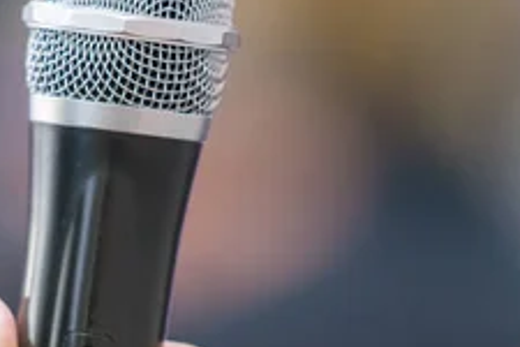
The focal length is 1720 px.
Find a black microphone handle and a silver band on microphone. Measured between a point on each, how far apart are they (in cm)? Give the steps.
Black microphone handle: at (95, 285), depth ~ 41.6 cm
Silver band on microphone: at (130, 26), depth ~ 40.6 cm
Offset in the image plane ~ 6.3 cm
Depth offset = 41.6 - 40.6 = 1.0 cm
Distance = sqrt(offset in the image plane**2 + depth offset**2) = sqrt(6.3**2 + 1.0**2) = 6.4 cm
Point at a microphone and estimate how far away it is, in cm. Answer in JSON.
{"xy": [114, 142], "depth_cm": 41.0}
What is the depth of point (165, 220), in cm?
41.9
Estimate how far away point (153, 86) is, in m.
0.408
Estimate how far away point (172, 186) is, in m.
0.418
